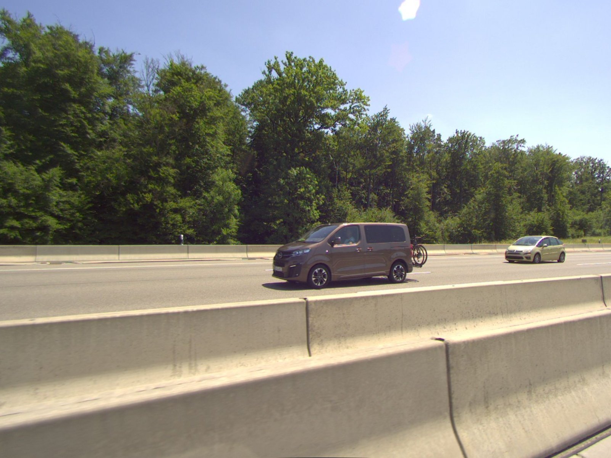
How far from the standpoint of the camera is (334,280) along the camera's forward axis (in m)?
11.7

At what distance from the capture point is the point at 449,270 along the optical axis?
1486 centimetres

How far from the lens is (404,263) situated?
12117mm

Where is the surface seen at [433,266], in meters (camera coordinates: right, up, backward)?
(4.43, -1.25, -12.73)

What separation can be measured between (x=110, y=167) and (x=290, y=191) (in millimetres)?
23976

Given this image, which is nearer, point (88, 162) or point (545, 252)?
point (545, 252)

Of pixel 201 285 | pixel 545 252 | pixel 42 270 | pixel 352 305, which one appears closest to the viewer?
pixel 352 305

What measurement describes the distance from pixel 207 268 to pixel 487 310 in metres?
12.0

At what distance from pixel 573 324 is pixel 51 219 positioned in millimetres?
38519

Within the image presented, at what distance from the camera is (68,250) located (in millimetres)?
19567

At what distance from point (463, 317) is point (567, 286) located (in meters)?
2.57

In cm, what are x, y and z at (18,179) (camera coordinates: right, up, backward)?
(-2557, 420, -3515)

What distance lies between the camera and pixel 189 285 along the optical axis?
1056 centimetres

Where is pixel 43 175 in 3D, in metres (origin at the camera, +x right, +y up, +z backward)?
(-22.78, 4.45, -34.19)

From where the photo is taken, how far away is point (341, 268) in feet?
37.6

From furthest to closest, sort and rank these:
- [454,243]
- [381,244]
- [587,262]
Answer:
[587,262] → [454,243] → [381,244]

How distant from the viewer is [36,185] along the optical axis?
33970mm

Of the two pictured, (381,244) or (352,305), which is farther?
(381,244)

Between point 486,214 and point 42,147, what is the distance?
73.0 m

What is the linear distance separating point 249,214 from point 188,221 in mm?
7368

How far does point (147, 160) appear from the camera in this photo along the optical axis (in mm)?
37667

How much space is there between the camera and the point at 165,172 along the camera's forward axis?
40321 mm

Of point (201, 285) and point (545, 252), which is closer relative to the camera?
point (201, 285)
